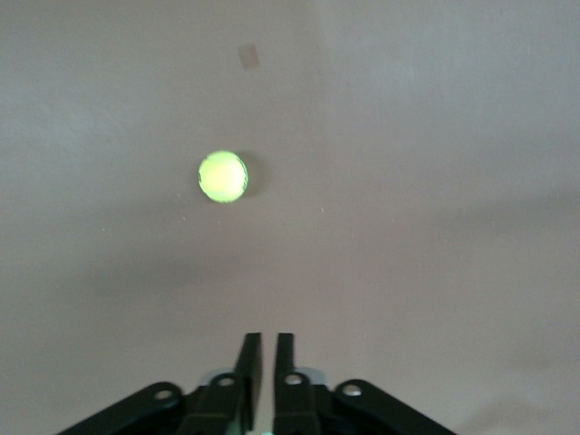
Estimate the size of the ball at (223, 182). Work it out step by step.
Real size ≈ 7.1 cm
Opposite edges: (223, 150), (223, 202)
Apparent size = 202 − 150 = 52 px
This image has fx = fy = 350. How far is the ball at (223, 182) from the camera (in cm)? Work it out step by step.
Distance from the camera = focal length × real size ÷ apparent size = 350 × 7.1 ÷ 52 = 47.8 cm
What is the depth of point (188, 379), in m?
0.609
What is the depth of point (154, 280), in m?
0.562
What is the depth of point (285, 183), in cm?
52.7
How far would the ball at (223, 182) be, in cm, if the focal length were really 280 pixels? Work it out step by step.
Distance from the camera = focal length × real size ÷ apparent size = 280 × 7.1 ÷ 52 = 38.2 cm
